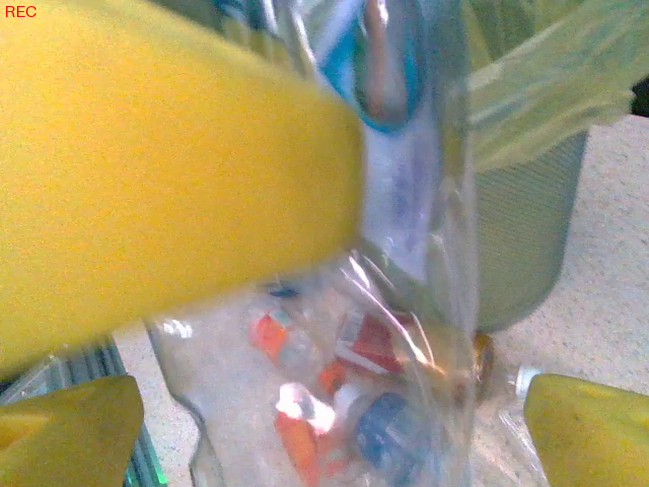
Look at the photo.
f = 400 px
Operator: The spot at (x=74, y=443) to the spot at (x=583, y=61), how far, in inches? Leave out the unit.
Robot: 8.7
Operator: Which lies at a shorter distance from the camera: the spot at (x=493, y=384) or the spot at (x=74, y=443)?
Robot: spot at (x=74, y=443)
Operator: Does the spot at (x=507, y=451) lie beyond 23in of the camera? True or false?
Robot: false
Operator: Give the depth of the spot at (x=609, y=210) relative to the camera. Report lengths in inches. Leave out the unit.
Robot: 16.7
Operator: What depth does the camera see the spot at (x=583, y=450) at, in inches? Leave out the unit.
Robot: 2.9
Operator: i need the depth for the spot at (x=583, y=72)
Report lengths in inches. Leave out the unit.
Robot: 7.0
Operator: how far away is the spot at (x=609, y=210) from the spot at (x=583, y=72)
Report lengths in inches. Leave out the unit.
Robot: 12.3
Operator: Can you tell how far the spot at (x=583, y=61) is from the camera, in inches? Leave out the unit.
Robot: 6.8
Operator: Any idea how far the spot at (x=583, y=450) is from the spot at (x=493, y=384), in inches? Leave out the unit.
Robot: 13.0
